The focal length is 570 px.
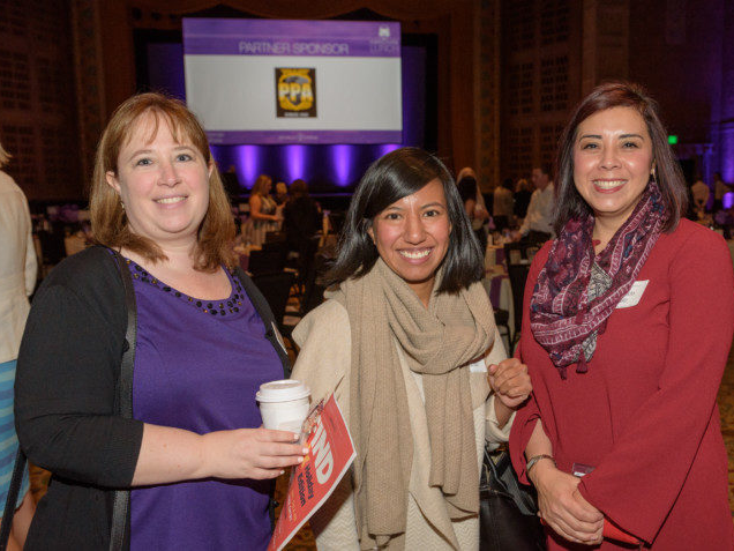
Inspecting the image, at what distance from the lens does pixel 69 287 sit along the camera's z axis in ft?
3.70

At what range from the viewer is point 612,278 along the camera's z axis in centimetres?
146

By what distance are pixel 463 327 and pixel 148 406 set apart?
90cm

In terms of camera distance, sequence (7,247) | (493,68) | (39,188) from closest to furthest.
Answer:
1. (7,247)
2. (39,188)
3. (493,68)

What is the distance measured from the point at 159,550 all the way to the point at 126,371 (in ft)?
1.32

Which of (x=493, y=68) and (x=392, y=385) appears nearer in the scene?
(x=392, y=385)

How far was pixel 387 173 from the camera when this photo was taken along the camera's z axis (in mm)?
1618

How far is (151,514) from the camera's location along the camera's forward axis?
1.22 meters

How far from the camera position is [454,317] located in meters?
1.74

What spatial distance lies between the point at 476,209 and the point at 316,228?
112 inches

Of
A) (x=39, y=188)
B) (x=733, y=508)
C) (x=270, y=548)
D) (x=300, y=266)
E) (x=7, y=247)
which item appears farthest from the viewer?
(x=39, y=188)

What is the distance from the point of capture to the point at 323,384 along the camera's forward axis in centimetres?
150

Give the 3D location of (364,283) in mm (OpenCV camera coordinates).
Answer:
(-8, 23, 1655)

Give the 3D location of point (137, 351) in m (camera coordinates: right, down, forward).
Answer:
(-0.47, 0.16, 1.19)

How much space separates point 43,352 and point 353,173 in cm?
1530

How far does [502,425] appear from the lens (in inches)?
69.9

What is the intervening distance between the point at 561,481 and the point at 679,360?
0.43 meters

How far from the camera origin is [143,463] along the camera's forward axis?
107 centimetres

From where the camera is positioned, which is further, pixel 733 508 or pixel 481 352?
pixel 733 508

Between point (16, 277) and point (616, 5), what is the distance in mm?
12581

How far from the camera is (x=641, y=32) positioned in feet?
43.2

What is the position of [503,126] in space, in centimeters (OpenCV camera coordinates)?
(345, -375, 1443)

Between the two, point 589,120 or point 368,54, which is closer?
point 589,120
